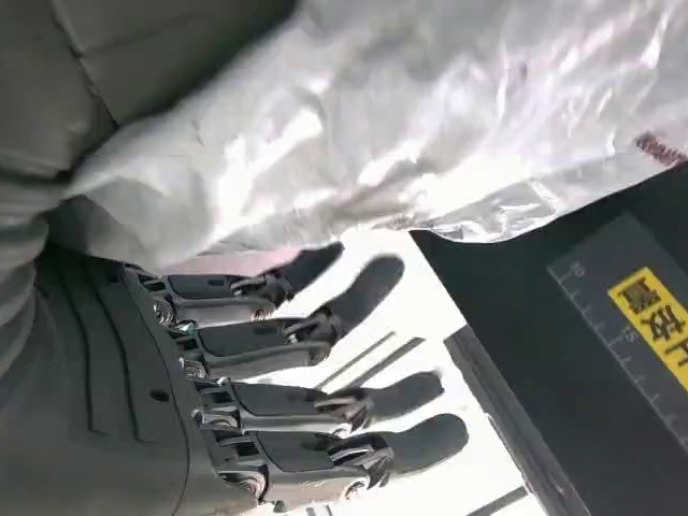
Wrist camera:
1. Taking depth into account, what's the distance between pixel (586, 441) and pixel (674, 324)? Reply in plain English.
Measured in 3D, the distance from pixel (586, 441) to pixel (674, 324) is 6.7 centimetres.
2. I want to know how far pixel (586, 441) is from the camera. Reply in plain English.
Pixel (586, 441) has a depth from the camera of 21.4 centimetres.
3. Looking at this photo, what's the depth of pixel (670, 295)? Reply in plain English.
From the viewpoint of this photo, pixel (670, 295) is 20.4 centimetres away.
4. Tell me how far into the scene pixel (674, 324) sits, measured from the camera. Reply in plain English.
In camera coordinates, pixel (674, 324) has a depth of 20.1 centimetres.
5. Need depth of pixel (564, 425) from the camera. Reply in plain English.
The camera depth at pixel (564, 425) is 22.0 centimetres.
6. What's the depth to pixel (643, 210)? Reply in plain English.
From the lens, pixel (643, 210) is about 21.6 centimetres away.
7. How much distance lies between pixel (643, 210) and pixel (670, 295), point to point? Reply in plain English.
The Euclidean distance from pixel (643, 210) to pixel (670, 295) measures 4.2 centimetres.
